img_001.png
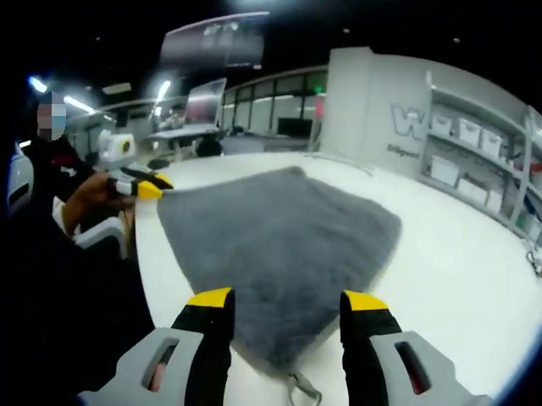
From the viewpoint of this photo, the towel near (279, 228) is 24 centimetres away.
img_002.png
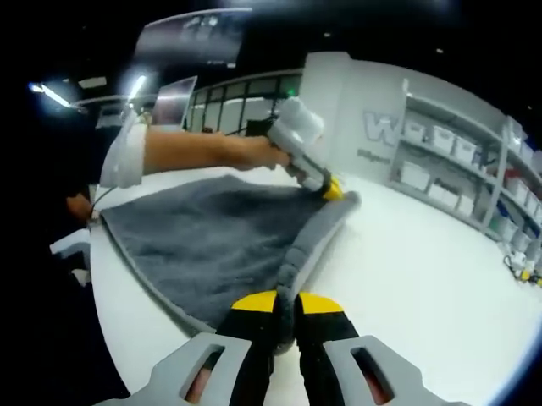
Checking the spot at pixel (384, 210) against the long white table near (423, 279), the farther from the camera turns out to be the spot at pixel (384, 210).
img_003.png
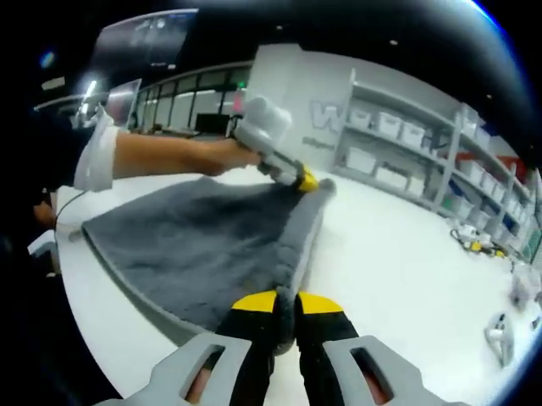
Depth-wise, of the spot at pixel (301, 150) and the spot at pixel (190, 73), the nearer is the spot at pixel (301, 150).
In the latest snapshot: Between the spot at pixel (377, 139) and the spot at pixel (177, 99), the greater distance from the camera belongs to the spot at pixel (177, 99).
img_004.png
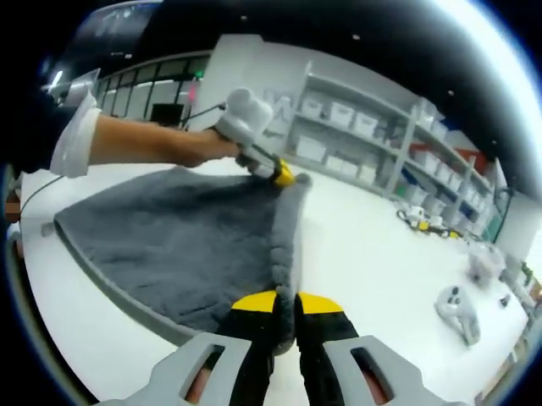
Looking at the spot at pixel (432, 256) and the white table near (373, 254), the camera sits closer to the white table near (373, 254).
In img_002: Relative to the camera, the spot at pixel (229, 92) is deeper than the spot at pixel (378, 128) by 196 centimetres.
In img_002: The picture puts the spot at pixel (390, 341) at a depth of 12 centimetres.
